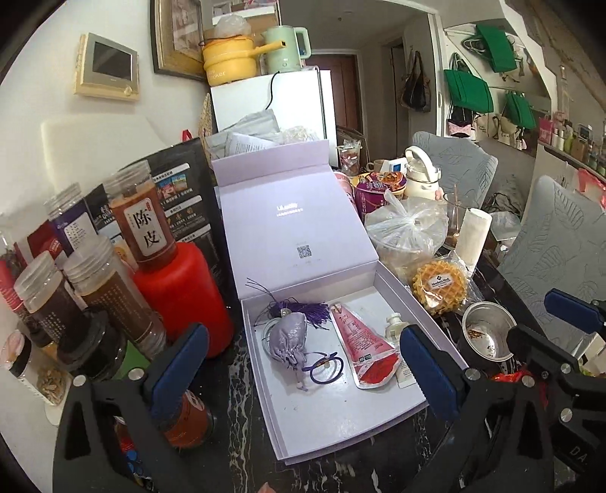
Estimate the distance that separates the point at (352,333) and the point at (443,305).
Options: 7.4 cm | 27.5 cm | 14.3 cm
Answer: 14.3 cm
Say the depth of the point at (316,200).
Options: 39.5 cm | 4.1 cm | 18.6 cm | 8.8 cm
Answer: 39.5 cm
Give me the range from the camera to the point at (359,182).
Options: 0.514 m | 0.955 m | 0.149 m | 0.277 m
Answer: 0.514 m
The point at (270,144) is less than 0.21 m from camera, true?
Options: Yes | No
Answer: No
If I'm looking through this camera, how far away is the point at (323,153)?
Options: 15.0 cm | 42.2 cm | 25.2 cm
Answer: 42.2 cm
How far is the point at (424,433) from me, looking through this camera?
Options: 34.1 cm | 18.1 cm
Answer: 18.1 cm
